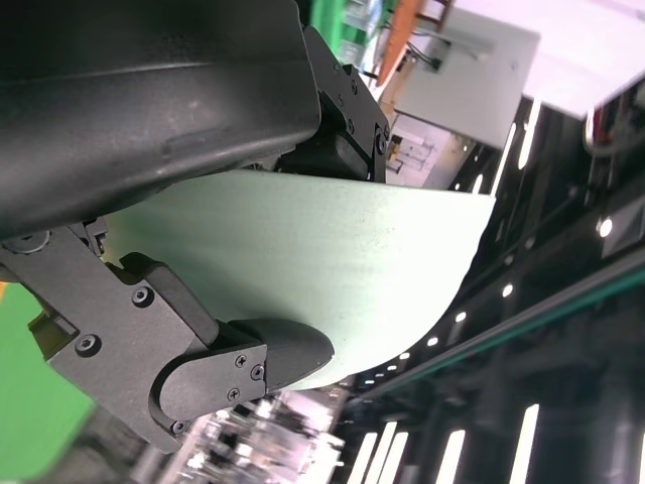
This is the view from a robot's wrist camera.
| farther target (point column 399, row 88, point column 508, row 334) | point column 508, row 334 |
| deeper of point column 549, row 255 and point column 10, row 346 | point column 549, row 255 |
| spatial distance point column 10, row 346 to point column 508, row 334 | 16.9 feet |
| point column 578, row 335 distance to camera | 12.8 feet |
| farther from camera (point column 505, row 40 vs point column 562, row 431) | point column 562, row 431 |
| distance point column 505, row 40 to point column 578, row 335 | 11.7 feet |
